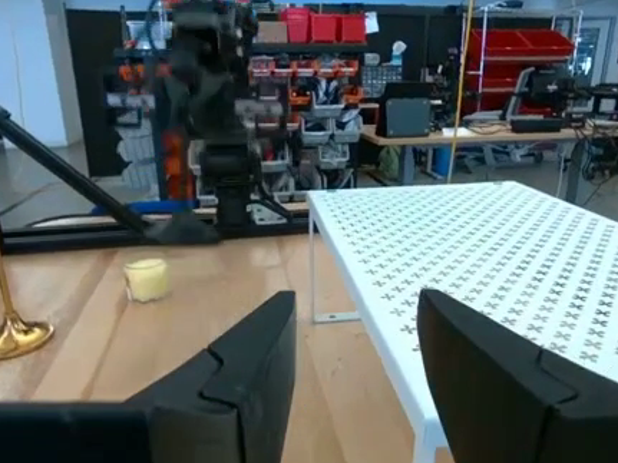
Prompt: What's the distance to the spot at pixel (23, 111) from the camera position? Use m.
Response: Estimated at 4.414 m.

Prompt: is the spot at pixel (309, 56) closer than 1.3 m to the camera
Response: No

